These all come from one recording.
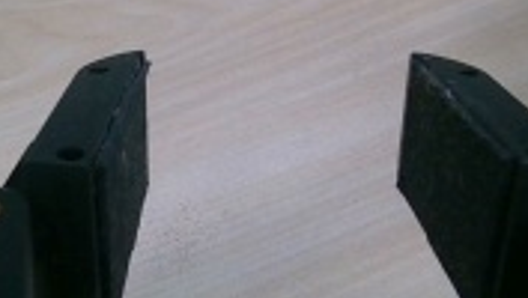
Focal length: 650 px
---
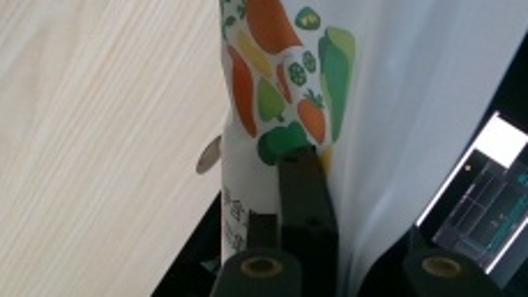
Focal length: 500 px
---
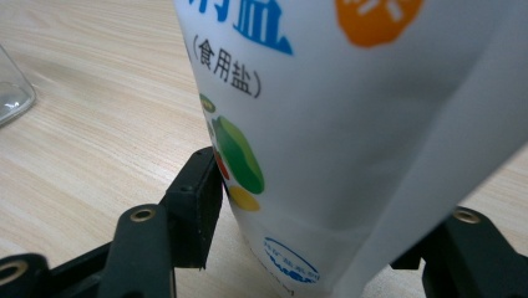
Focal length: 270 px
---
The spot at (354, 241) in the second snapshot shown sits 80 millimeters from the camera.
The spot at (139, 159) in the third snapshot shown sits 158 millimeters from the camera.
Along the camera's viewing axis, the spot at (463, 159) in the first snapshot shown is 93 millimeters out.
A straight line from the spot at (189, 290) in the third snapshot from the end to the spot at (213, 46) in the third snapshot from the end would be 89 millimeters long.
